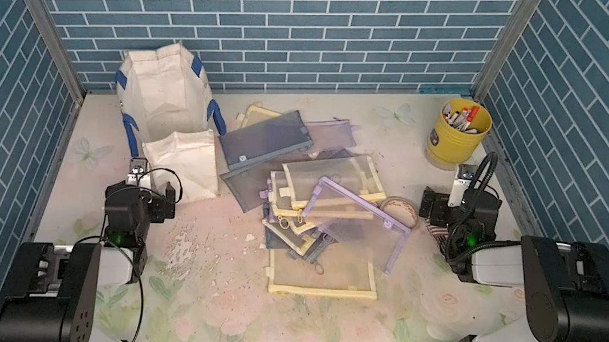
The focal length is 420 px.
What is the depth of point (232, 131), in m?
1.145
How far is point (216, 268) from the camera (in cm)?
90.0
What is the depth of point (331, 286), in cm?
87.8
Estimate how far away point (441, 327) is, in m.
0.830
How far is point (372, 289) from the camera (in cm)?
86.5
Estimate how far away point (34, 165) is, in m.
1.049
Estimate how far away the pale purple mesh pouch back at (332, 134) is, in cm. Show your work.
Real size ~ 13.2 cm
Edges: (308, 136), (357, 131)
Apparent size = sqrt((357 - 308)**2 + (136 - 131)**2) = 49 px
Distance from the camera = focal length * real size / apparent size = 420 * 13.2 / 49 = 113.1 cm
